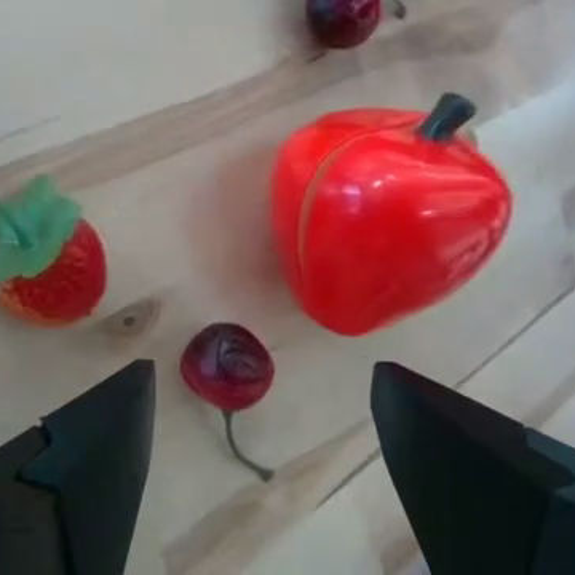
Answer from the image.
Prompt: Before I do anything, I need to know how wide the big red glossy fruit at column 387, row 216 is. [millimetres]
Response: Approximately 56 millimetres.

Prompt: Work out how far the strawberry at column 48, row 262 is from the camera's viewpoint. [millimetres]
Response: 111 millimetres or so.

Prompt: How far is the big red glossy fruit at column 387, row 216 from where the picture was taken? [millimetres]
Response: Around 115 millimetres.

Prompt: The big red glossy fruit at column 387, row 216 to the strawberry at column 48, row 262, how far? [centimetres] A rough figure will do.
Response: Approximately 7 centimetres.

